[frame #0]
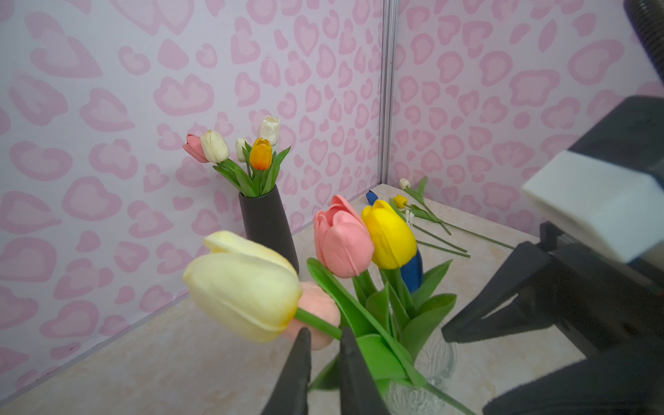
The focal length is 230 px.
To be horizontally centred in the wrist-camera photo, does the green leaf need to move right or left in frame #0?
Left
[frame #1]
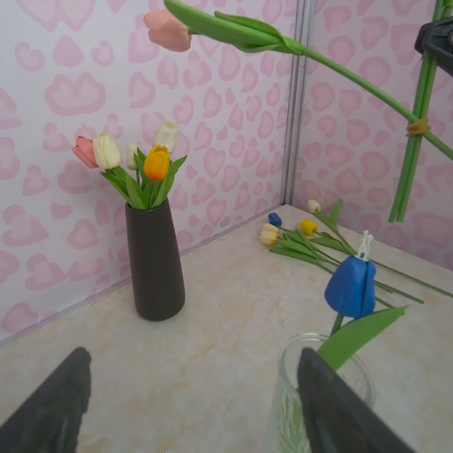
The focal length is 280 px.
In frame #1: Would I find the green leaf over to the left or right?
Right
